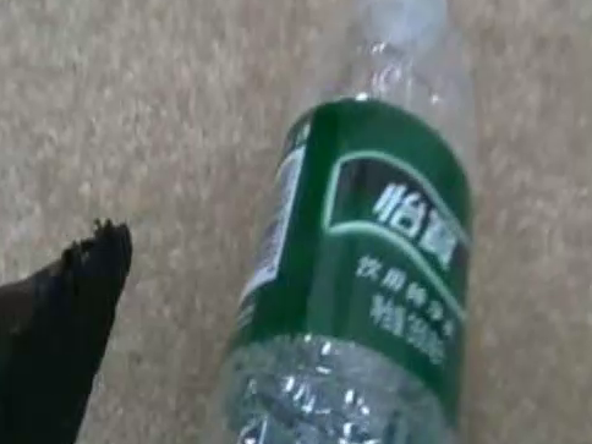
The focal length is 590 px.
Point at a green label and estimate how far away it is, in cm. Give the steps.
Location: (363, 245)
Edge pixels: (353, 341), (415, 117)
Apparent size = sqrt((415 - 353)**2 + (341 - 117)**2) = 232 px
Real size ~ 5.4 cm
Distance from the camera = focal length * real size / apparent size = 590 * 5.4 / 232 = 13.7 cm
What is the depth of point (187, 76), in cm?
21.9
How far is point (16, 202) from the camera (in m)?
0.190
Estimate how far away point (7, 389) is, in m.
0.080
